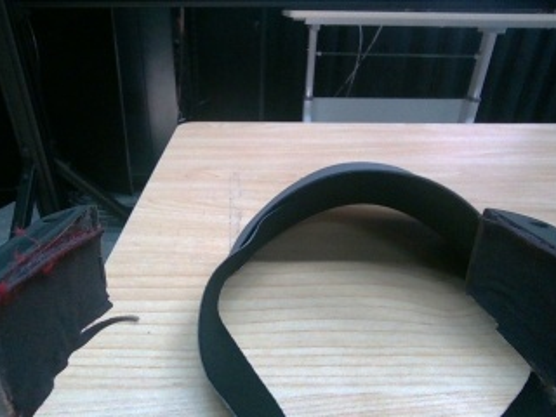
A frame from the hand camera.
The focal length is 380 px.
Question: What's the distance from my viewpoint to the surface at x=183, y=172?
A) 0.36 metres
B) 0.80 metres
Answer: A

Question: What distance is the surface at x=52, y=54 from the camera at?
A) 0.78 metres
B) 1.21 metres
Answer: B

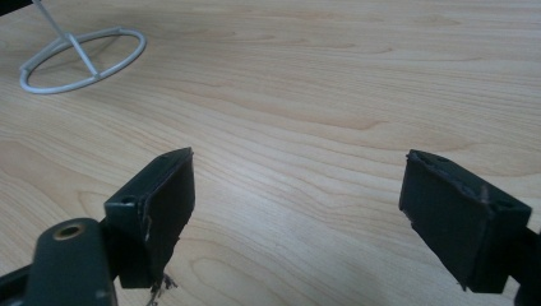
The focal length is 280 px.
Question: What's the distance from my viewpoint to the surface at x=512, y=32?
A) 0.36 metres
B) 0.23 metres
C) 0.55 metres
D) 0.85 metres
Answer: B

Question: What distance is the surface at x=465, y=188 from the camera at?
A) 0.04 metres
B) 0.07 metres
Answer: B

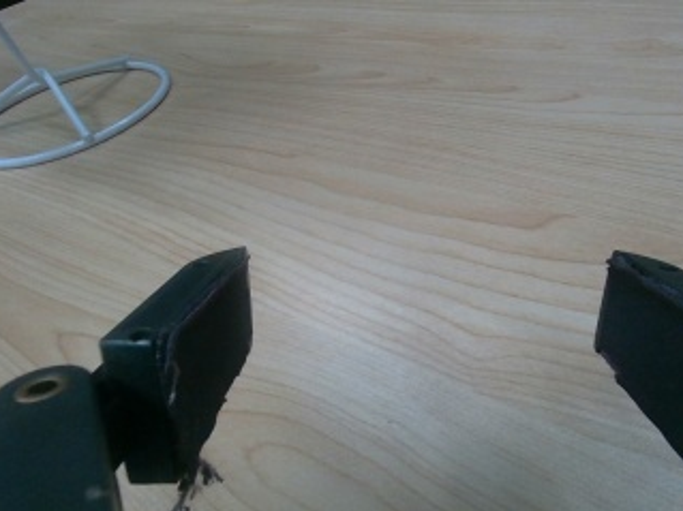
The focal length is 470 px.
Question: What's the distance from my viewpoint to the surface at x=397, y=229?
A) 0.19 metres
B) 0.30 metres
C) 0.47 metres
D) 0.12 metres
Answer: A

Question: What distance is the surface at x=392, y=43 from the camera at?
A) 0.65 metres
B) 0.32 metres
Answer: B

